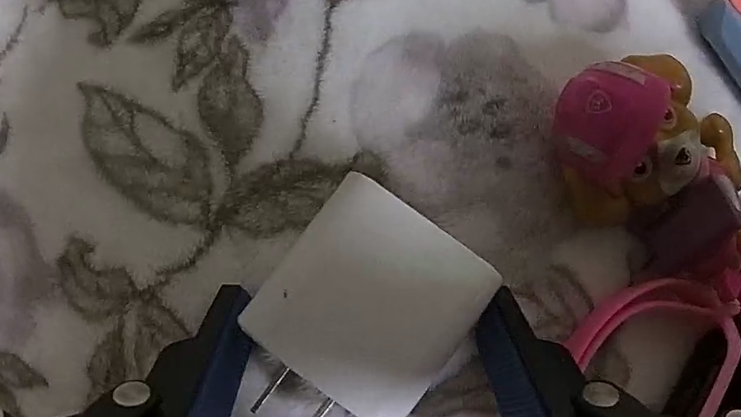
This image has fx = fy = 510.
Side to side, the width of the white plastic cube-shaped charger block at 373,299 is about 43 mm.
The camera's distance to the white plastic cube-shaped charger block at 373,299 comes out to 105 mm.
